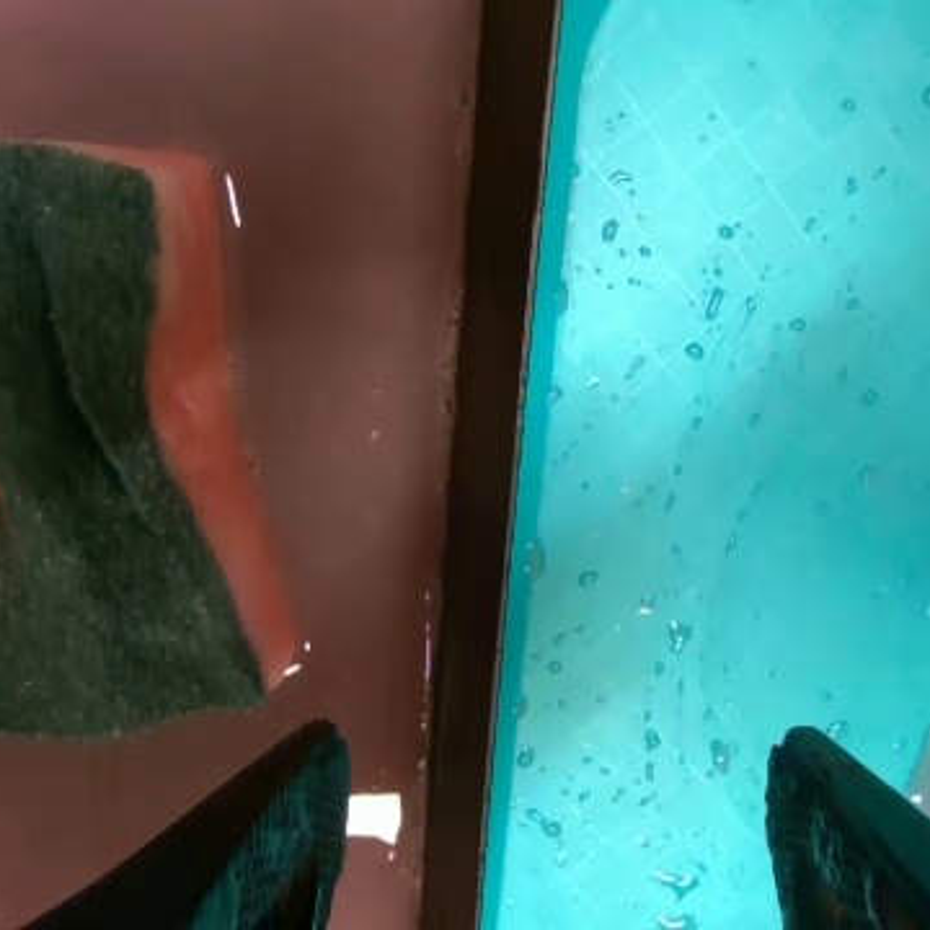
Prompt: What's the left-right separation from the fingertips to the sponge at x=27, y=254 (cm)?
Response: left 7.3

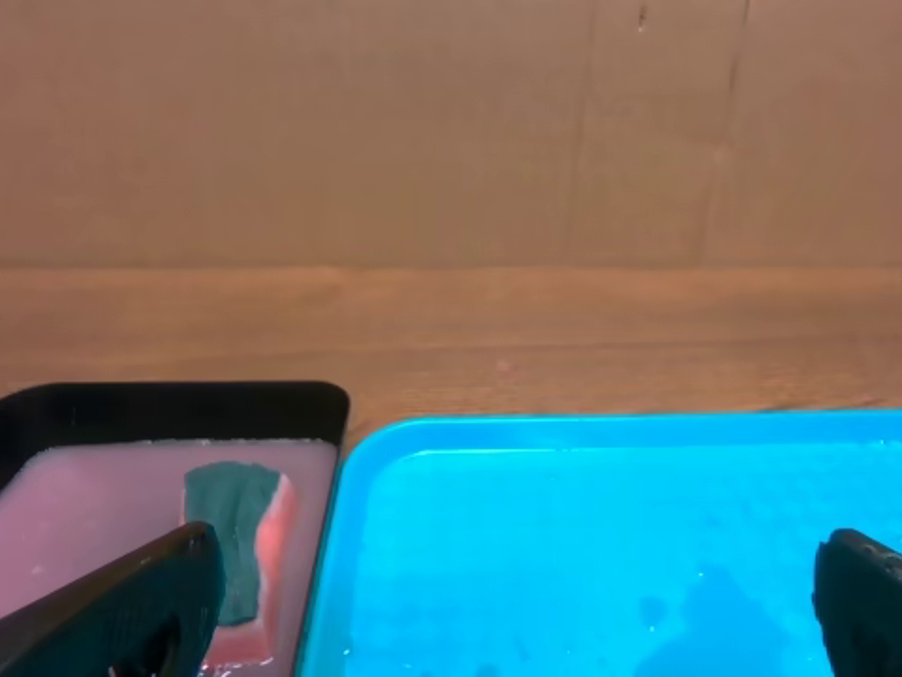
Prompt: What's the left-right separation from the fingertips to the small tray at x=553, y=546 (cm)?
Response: right 1.7

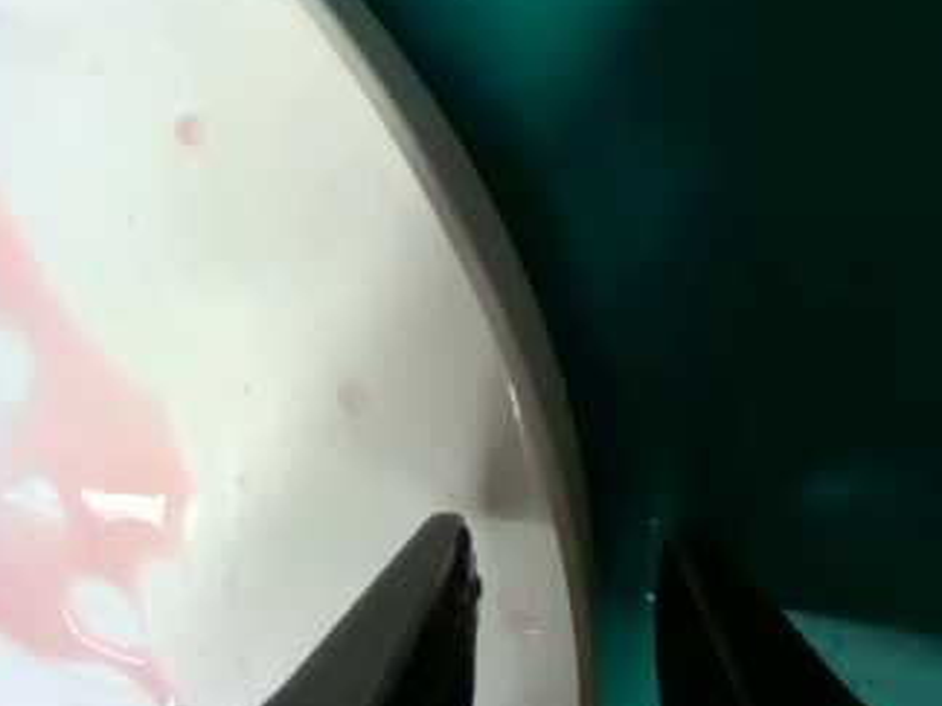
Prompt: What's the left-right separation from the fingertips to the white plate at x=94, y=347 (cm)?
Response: left 5.9

